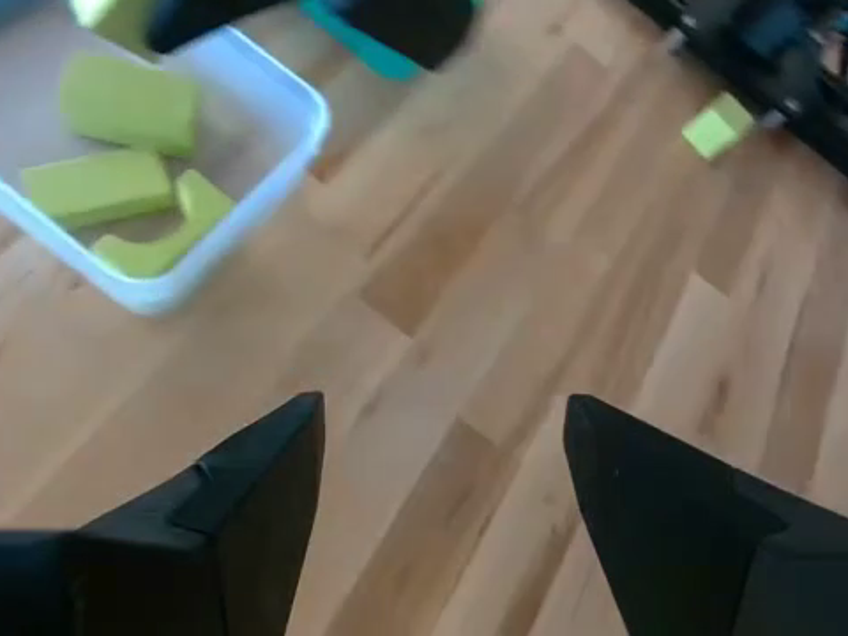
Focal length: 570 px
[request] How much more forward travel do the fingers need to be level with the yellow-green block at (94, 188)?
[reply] I'd say 17.8 cm.
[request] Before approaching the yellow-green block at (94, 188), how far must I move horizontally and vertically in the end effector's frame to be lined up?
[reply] Move 15.7 cm to the left and 2.4 cm up.
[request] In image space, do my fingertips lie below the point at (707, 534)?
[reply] No.
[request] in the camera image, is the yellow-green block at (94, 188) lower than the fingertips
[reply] No.
